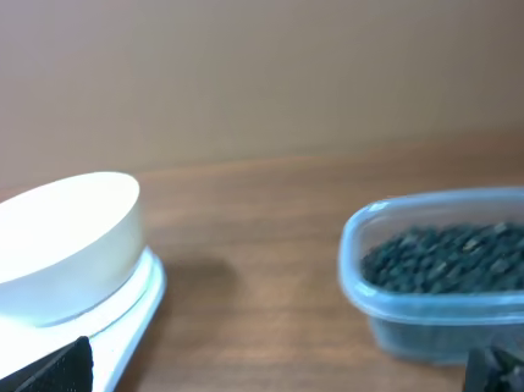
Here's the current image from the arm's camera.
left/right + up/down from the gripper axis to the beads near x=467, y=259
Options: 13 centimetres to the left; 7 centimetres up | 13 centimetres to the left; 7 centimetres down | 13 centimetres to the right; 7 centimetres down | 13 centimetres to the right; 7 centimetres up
13 centimetres to the right; 7 centimetres down
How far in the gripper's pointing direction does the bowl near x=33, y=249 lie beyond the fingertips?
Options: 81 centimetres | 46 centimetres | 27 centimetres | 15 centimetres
27 centimetres
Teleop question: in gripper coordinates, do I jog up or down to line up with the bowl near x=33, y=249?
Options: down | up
down
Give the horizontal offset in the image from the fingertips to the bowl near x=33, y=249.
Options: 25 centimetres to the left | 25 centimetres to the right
25 centimetres to the left
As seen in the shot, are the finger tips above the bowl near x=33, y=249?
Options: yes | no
no
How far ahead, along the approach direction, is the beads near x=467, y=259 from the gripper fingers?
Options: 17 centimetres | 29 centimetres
17 centimetres
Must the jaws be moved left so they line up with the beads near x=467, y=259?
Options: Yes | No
No
